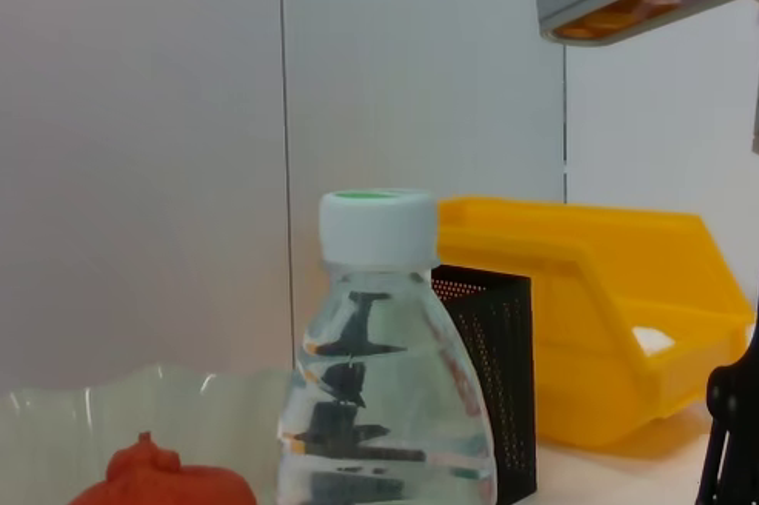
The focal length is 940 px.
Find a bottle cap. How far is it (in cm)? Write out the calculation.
Position in the image: (373, 228)
Edges: (320, 230), (436, 230)
Size in pixels = 436 - 320 = 116 px
True size ≈ 3.0 cm
Depth = focal length × true size / size in pixels = 940 × 3.0 / 116 = 24.3 cm
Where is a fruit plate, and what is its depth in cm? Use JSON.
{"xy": [3, 470], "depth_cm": 44.7}
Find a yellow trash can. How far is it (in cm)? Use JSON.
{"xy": [622, 277], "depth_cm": 63.4}
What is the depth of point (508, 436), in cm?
46.1
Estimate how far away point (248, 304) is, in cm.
64.4
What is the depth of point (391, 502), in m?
0.225
